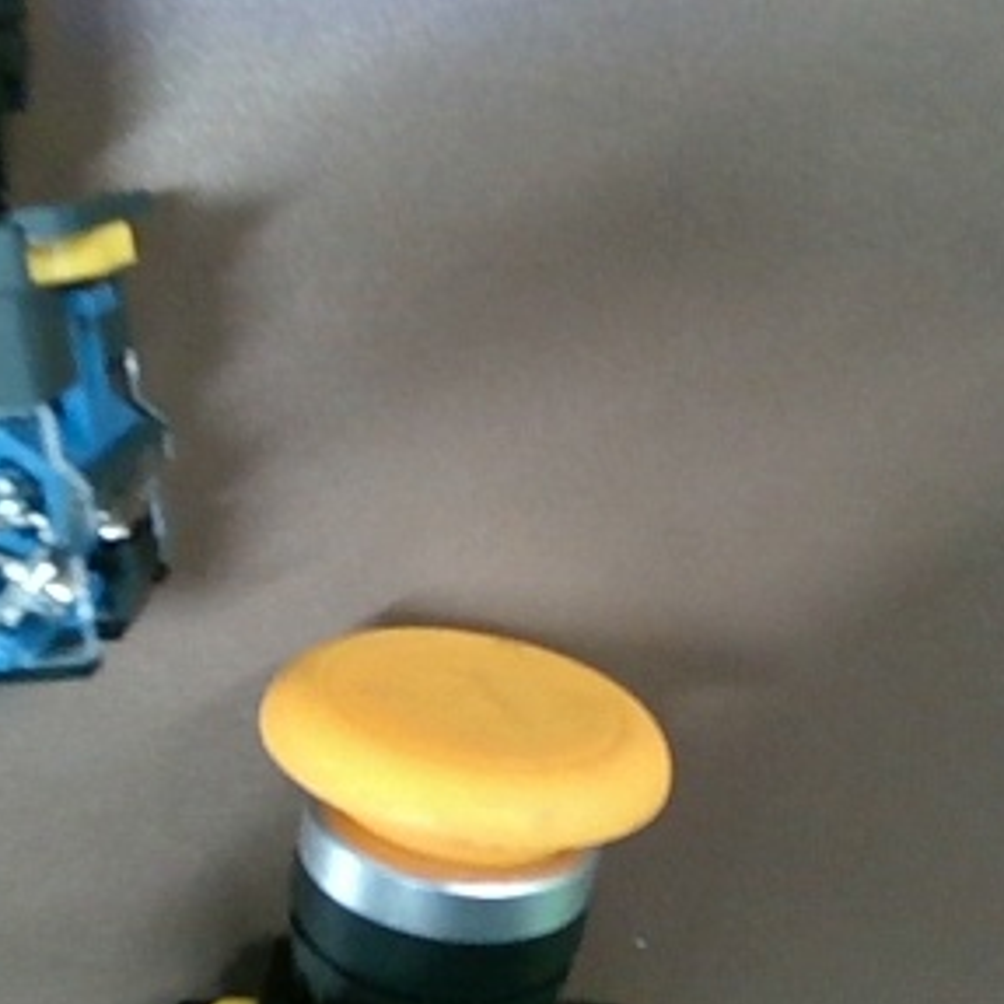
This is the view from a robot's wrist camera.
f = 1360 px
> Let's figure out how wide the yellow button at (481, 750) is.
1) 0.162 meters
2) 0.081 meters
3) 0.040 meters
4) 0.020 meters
3
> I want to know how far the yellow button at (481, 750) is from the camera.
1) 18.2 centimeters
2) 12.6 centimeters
2
